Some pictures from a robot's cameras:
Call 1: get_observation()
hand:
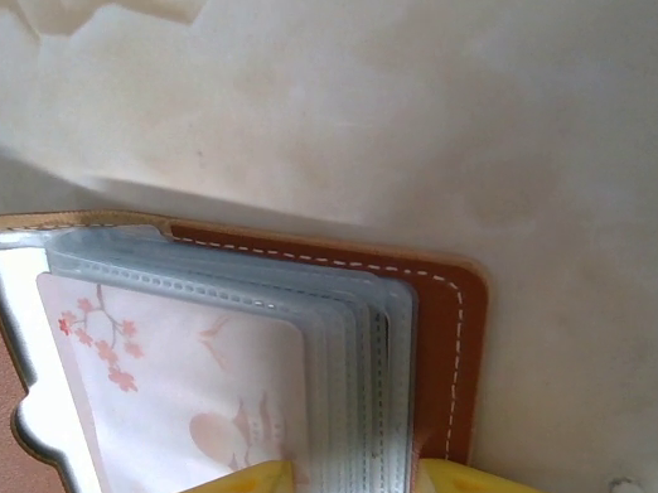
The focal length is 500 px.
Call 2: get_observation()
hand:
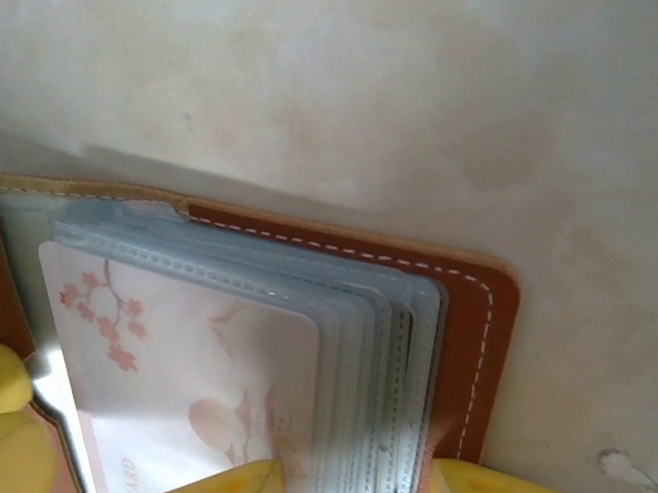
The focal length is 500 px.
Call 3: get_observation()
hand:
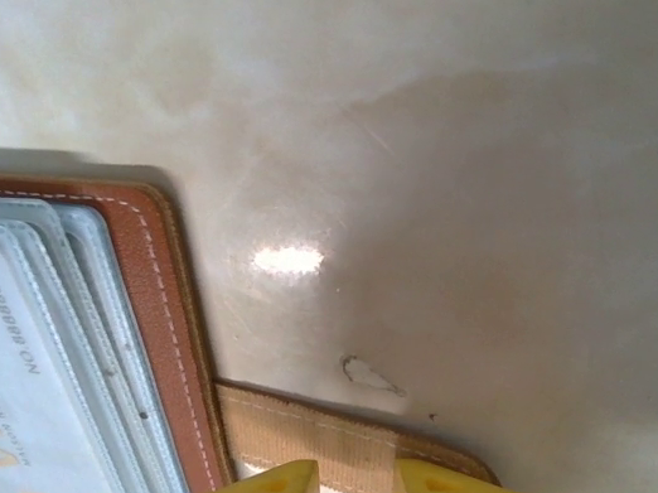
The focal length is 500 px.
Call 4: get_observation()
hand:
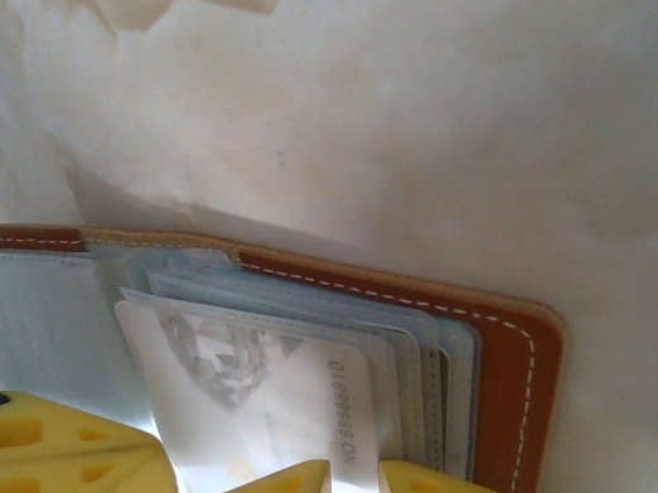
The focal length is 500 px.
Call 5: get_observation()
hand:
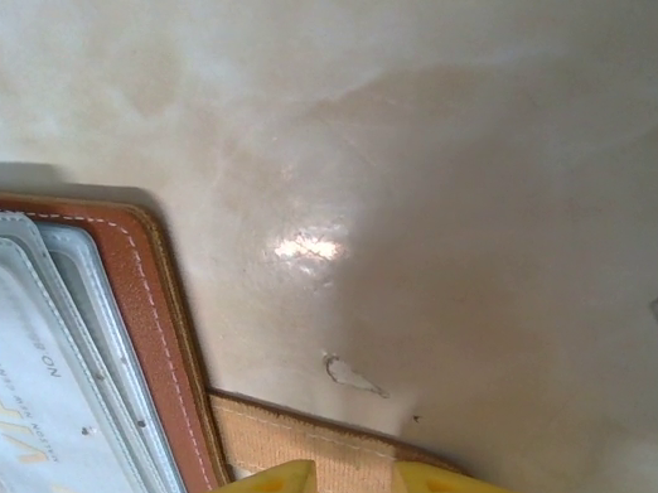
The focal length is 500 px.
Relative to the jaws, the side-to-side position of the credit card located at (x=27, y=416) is 7.7 centimeters to the left.
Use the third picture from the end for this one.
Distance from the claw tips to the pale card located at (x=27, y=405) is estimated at 7.2 centimeters.
